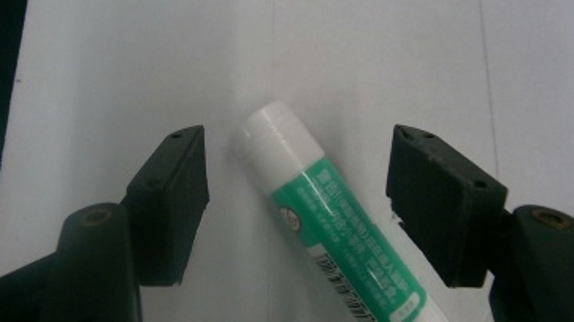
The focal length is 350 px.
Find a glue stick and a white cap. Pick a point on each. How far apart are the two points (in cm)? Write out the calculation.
Glue stick: at (382, 294), depth ≈ 10.5 cm
White cap: at (278, 149), depth ≈ 11.3 cm
Gap in the image plane ≈ 5.4 cm
Depth gap = 11.3 - 10.5 = 0.8 cm
Total distance = √(gap in the image plane² + depth gap²) = √(5.4² + 0.8²) = 5.5 cm
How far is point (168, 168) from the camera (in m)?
0.077
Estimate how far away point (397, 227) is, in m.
0.133
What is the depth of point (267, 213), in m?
0.133
